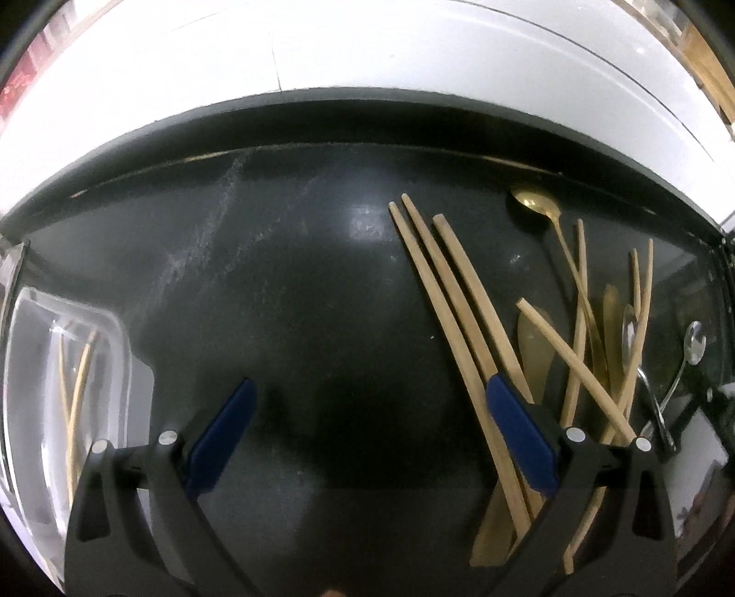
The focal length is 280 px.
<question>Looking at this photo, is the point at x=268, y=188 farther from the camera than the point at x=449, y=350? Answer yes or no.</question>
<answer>Yes.</answer>
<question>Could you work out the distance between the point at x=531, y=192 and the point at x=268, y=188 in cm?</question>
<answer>17.3</answer>
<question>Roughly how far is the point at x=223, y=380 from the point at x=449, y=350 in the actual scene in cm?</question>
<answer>10.7</answer>
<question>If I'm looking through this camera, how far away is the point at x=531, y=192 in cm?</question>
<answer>15.8</answer>
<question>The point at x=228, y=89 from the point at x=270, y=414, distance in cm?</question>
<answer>20.5</answer>
